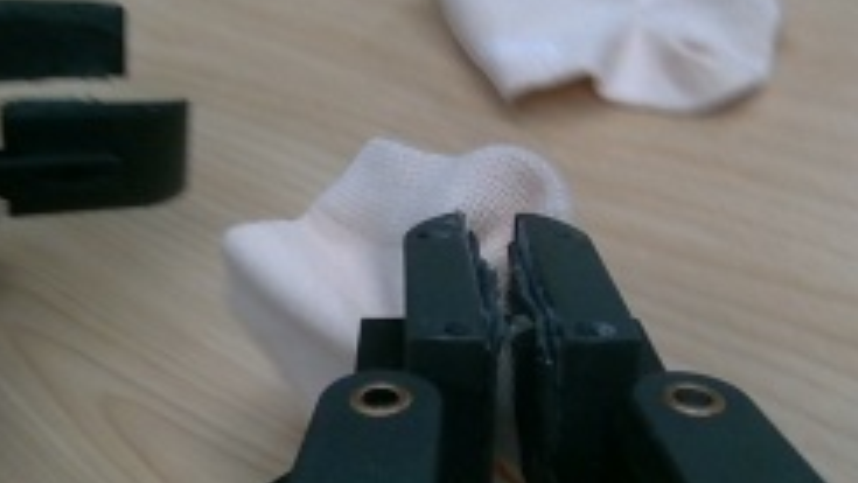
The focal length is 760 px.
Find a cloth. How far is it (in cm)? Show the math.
Location: (569, 8)
Edges: (441, 4), (780, 27)
Apparent size = sqrt((780 - 441)^2 + (27 - 4)^2) = 340 px
True size: about 11.8 cm
Distance from the camera = focal length * true size / apparent size = 760 * 11.8 / 340 = 26.4 cm
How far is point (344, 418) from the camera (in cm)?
6.8
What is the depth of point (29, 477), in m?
0.20
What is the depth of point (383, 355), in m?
0.09
